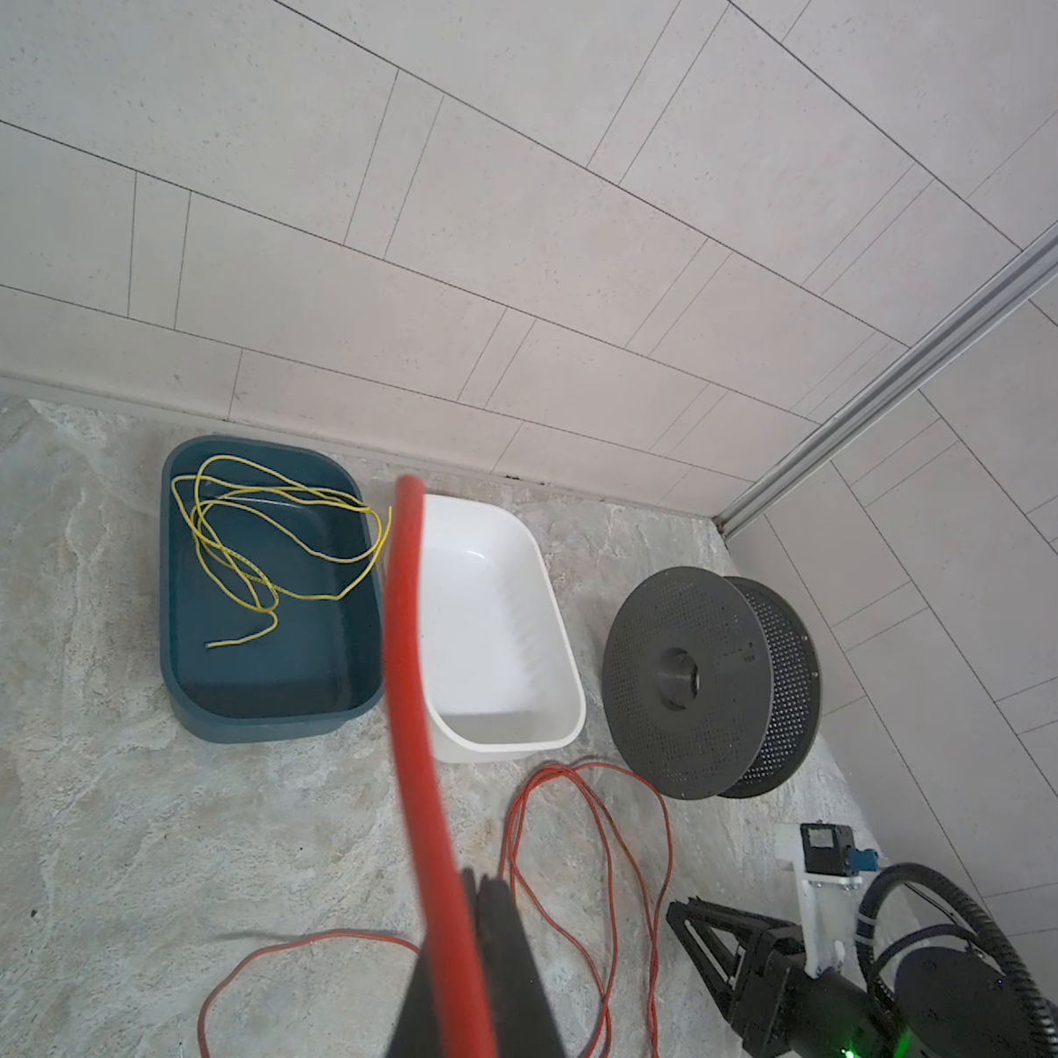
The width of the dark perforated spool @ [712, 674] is 19.9cm.
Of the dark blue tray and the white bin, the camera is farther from the white bin.
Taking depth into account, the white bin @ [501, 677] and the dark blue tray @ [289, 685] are 20.8cm apart.
